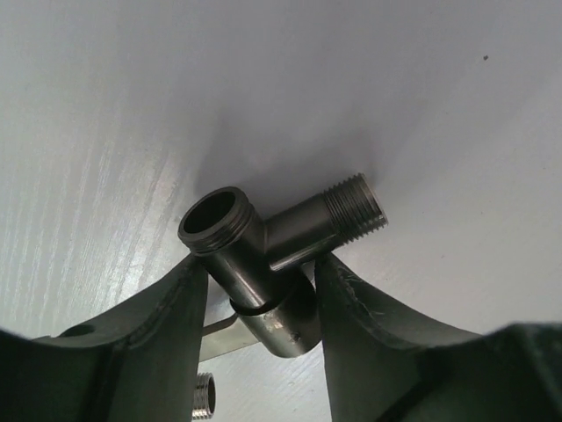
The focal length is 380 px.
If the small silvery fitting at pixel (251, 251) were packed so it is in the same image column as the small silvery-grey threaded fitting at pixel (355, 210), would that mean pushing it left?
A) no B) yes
A
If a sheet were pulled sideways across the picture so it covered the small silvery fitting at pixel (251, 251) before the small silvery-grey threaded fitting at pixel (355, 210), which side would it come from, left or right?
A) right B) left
B
